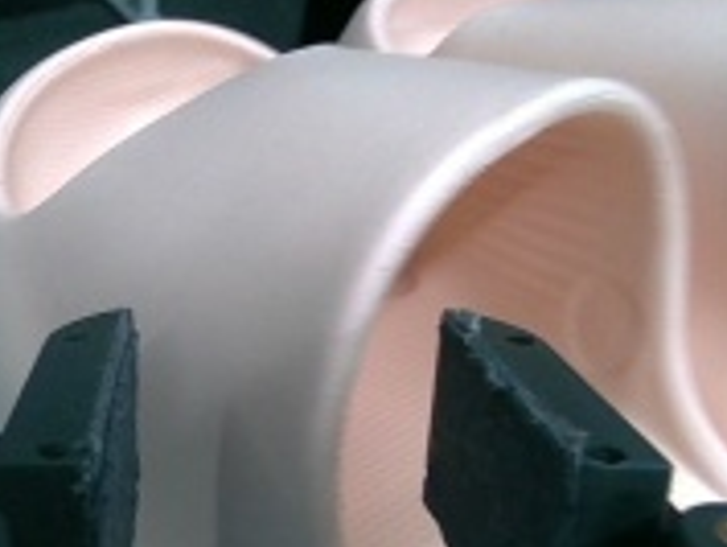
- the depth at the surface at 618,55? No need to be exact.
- ~7 in.
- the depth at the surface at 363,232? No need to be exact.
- ~4 in.
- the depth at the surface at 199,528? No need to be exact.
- ~5 in.
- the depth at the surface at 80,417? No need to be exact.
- ~3 in.
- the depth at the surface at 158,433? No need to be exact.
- ~4 in.
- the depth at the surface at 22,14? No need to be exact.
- ~74 in.
